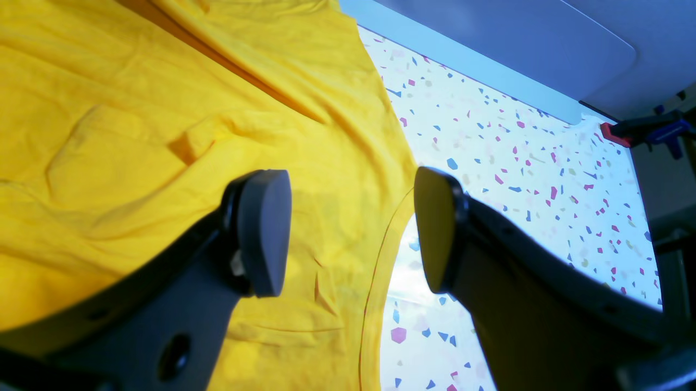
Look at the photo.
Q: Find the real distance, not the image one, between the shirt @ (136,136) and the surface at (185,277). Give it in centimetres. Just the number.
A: 22.1
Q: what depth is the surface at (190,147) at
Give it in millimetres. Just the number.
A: 243
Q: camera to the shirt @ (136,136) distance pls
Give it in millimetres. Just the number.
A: 232
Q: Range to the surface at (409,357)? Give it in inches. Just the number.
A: 9.6
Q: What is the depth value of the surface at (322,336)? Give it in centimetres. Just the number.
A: 22.6
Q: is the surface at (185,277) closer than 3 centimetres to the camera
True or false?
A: false
